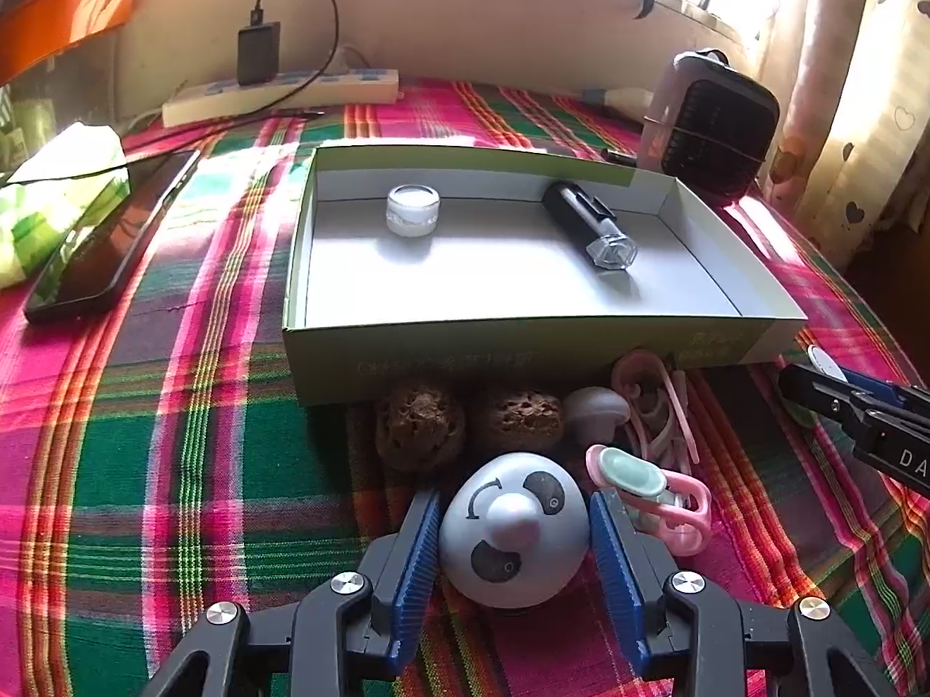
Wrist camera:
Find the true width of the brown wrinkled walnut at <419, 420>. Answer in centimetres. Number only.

2.6

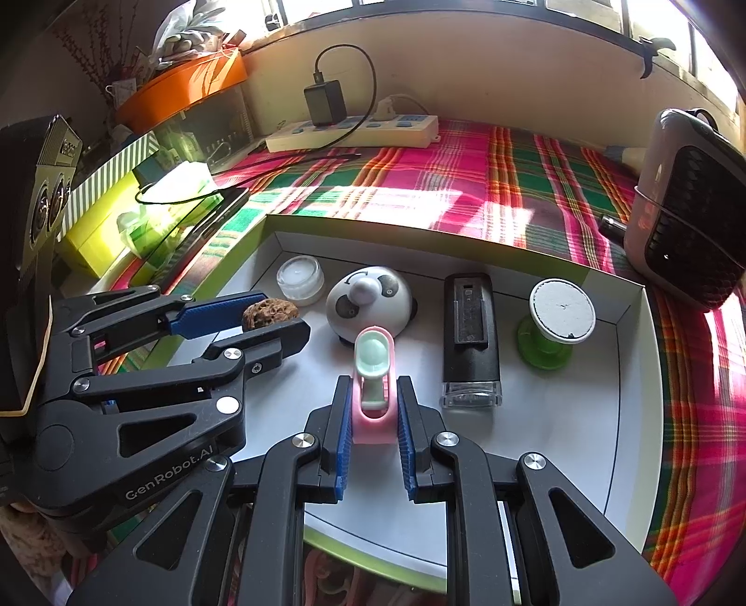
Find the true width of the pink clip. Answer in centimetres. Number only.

1.7

